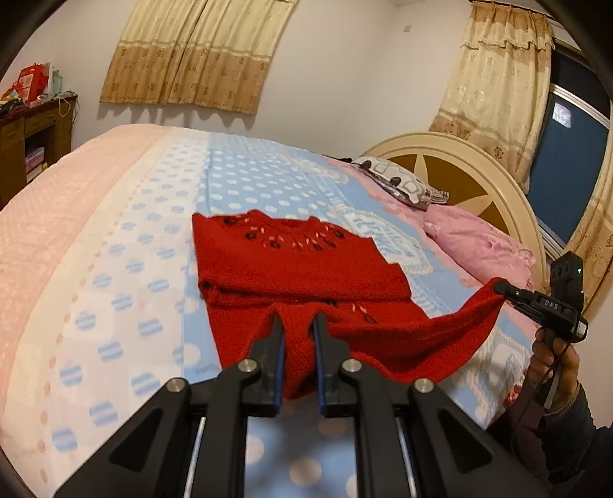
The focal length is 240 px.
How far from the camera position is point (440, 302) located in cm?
45.5

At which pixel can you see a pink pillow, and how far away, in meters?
(479,245), 0.705 meters

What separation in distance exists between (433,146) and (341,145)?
1.166m

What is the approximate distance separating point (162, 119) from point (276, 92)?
108.1cm

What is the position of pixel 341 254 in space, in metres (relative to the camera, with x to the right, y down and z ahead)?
(0.087, -0.013, 0.485)

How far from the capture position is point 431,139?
1.273 meters

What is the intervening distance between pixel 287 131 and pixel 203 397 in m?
2.404

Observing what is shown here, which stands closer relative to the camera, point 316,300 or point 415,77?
point 316,300

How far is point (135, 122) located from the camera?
4.753ft

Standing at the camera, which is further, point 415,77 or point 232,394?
point 415,77

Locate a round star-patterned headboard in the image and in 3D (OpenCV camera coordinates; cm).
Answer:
(460, 172), at (97.7, -53.9, 111.1)

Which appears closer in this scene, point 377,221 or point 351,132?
point 377,221

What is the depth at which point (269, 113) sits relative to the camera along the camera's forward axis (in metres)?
1.892

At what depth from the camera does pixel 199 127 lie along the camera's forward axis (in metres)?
1.755

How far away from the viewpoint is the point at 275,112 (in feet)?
6.254

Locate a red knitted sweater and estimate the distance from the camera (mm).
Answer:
(291, 264), 403 mm

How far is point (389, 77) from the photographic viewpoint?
1.559m

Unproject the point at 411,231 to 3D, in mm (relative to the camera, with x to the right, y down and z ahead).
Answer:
(426, -116, 822)

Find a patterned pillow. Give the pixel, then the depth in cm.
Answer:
(399,184), 118.7 cm

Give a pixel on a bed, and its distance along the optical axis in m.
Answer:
(115, 238), 0.304 m

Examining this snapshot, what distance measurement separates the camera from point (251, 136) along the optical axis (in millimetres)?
1992

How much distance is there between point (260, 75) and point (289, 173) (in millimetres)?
1520
